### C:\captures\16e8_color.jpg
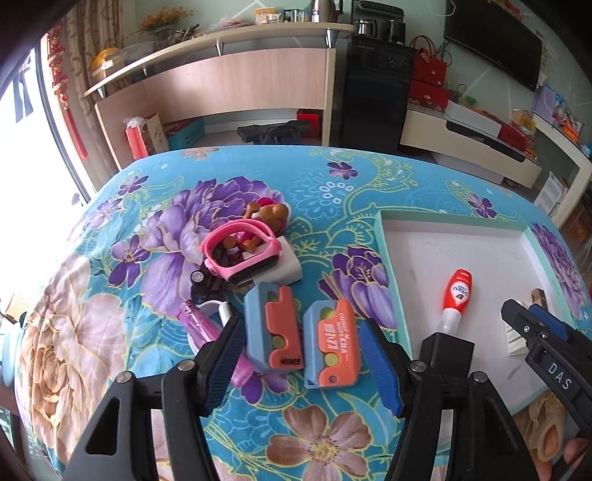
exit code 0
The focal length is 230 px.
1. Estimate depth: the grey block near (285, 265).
The camera is 19.1 cm from the grey block near (285, 265).
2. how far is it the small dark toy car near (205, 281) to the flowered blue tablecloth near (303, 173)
Close to 20.8 cm.
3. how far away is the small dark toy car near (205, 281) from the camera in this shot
That's 17.8 cm.
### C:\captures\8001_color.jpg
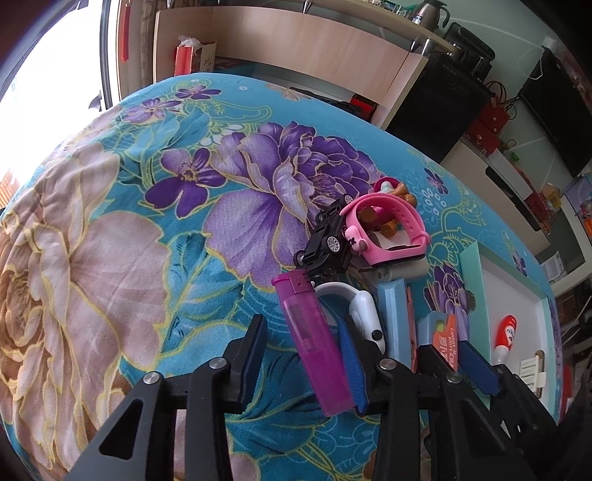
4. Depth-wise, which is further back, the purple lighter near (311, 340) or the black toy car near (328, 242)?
I think the black toy car.
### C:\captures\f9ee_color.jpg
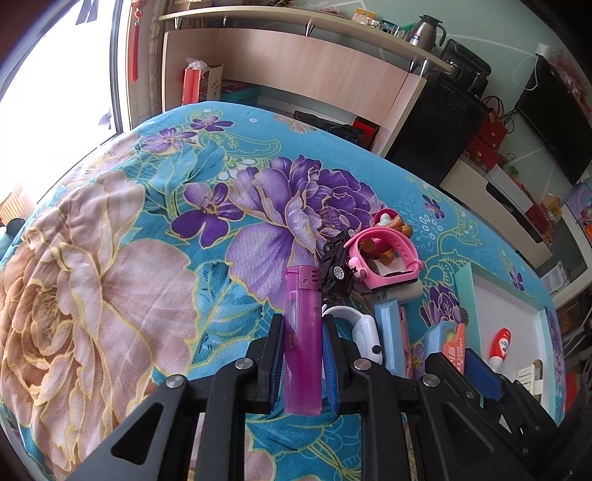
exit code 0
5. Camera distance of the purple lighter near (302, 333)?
The depth is 10.8 cm.
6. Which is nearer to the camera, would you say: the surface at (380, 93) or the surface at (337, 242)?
The surface at (337, 242), it seems.
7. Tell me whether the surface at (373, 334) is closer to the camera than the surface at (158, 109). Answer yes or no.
yes
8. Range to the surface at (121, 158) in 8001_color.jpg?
Roughly 13.8 cm from the viewpoint.
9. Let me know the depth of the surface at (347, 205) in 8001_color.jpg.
It's 13.7 cm away.
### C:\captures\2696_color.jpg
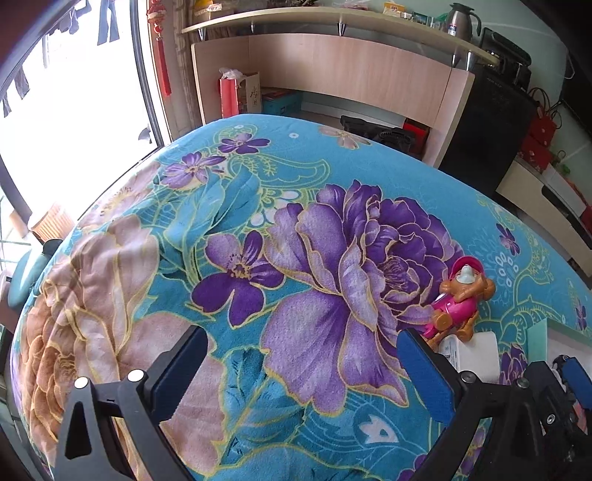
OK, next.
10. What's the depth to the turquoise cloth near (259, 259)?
Around 16.7 cm.
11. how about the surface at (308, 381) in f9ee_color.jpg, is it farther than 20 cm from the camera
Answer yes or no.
no
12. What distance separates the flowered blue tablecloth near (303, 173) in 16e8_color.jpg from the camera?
About 30.6 cm.
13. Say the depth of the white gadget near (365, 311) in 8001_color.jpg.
Maybe 12.1 cm.
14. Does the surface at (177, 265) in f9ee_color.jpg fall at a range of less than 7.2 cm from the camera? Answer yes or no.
no
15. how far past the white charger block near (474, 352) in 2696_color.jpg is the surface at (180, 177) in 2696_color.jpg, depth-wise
The surface at (180, 177) in 2696_color.jpg is farther by 10.5 cm.
